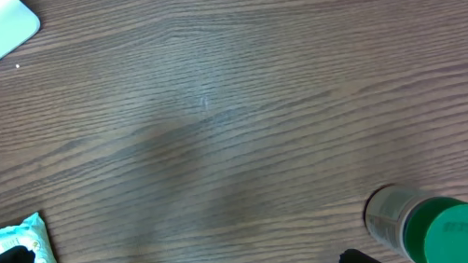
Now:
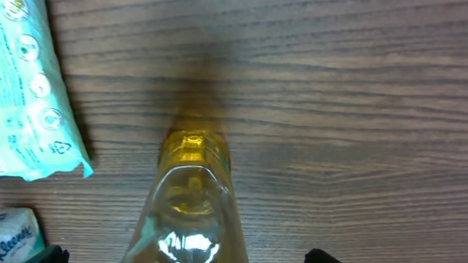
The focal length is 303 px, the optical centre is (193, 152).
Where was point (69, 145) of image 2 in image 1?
out of view
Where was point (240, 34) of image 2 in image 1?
[154, 228]
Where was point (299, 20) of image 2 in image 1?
[184, 215]
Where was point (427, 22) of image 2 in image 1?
[251, 204]
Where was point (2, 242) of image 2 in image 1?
out of view
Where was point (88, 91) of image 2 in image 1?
out of view
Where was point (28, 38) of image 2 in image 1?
[40, 259]
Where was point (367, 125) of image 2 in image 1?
[238, 261]
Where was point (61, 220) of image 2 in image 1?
out of view
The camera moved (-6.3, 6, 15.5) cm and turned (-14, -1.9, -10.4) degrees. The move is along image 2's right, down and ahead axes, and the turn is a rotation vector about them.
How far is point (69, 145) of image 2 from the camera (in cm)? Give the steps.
Match in image 1: out of view, so can't triangulate
Estimated depth ≈ 17.5 cm
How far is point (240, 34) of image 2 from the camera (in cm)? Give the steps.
Match in image 1: (154, 228)
Lens distortion: small
With the camera's turn undone = (154, 228) rotated by (14, 1.9, 10.4) degrees = (159, 146)
Disparity in y = 146 − 34 = 112 px
Pixels from centre = 146 − 152 = -6 px
Depth = (focal length × move down − pixels from centre × move ahead) ÷ disparity = (303 × 6 − (-6) × 15.5) ÷ 112 = (1818 − (-93)) ÷ 112 = 1911 ÷ 112 = 17.1 cm
